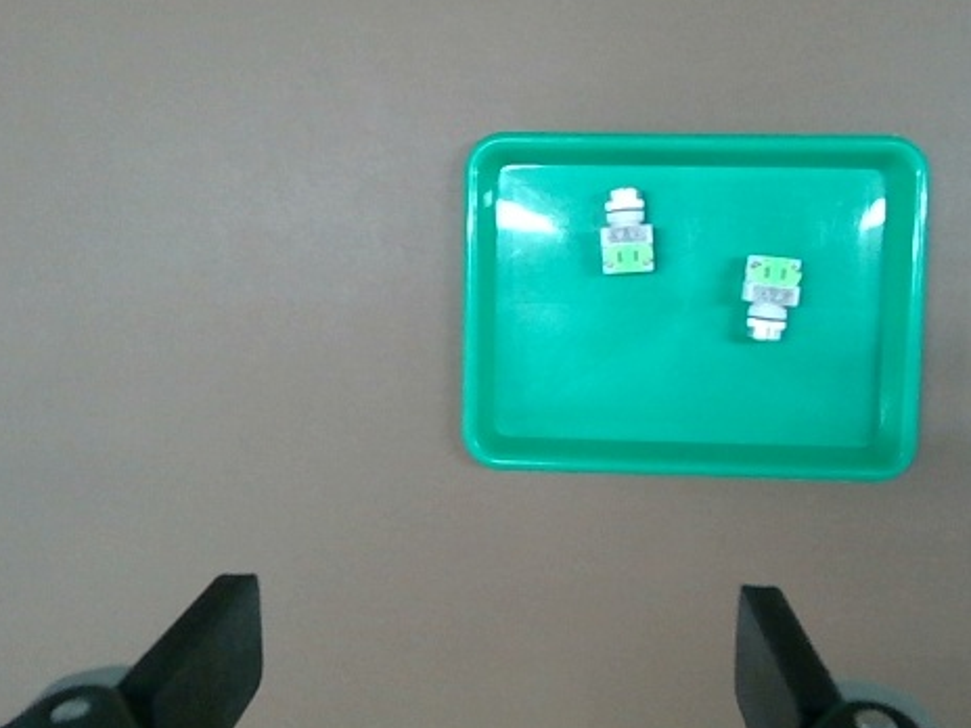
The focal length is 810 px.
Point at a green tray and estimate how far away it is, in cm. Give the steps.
Pixel: (612, 373)
Edge pixels: (464, 299), (922, 309)
Size in pixels = √((922 − 464)² + (309 − 299)²) = 458 px
Physical size ≈ 33.9 cm
Depth = focal length × physical size ÷ size in pixels = 810 × 33.9 ÷ 458 = 60.0 cm
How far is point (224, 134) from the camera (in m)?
0.636
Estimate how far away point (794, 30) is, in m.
0.604
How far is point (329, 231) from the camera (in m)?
0.636
